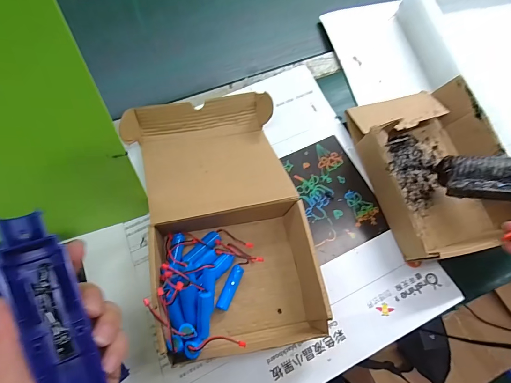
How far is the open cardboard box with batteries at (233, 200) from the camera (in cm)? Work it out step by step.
Opposite edges: (207, 100), (251, 353)
Actual size ≈ 29.3 cm
Size in pixels = √((251 - 207)² + (353 - 100)²) = 257 px
Focal length ≈ 310 px
Depth = focal length · actual size / size in pixels = 310 · 29.3 / 257 = 35.3 cm
